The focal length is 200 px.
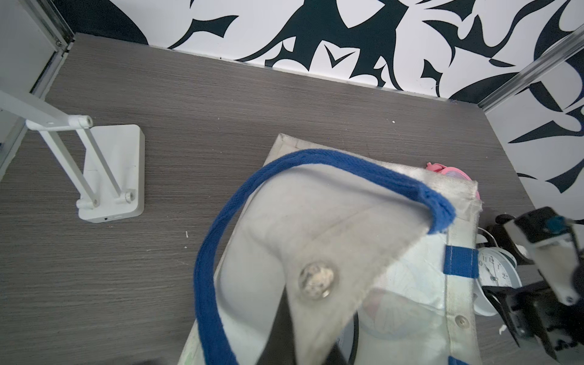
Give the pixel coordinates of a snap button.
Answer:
[315, 281]

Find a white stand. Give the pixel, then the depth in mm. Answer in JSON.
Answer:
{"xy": [110, 176], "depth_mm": 269}

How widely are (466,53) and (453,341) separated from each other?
25.86 inches

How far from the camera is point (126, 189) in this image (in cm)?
30.0

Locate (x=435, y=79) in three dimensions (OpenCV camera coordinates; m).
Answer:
(0.421, -0.276, 0.622)

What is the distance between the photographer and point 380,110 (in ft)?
1.861

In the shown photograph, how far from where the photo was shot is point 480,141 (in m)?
0.634

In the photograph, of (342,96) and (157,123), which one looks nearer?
(157,123)

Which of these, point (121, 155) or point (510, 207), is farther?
point (510, 207)

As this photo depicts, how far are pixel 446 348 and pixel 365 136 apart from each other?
0.391m

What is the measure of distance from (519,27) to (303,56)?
0.551 m

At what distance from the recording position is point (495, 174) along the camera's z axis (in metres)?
0.588

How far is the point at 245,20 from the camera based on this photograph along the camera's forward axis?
447 mm

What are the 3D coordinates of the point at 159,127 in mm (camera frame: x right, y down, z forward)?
(-253, -83, 375)

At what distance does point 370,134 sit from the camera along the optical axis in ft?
1.693

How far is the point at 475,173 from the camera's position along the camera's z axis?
56.4cm

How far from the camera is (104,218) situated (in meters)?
0.286

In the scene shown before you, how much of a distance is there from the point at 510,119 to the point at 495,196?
1.035ft
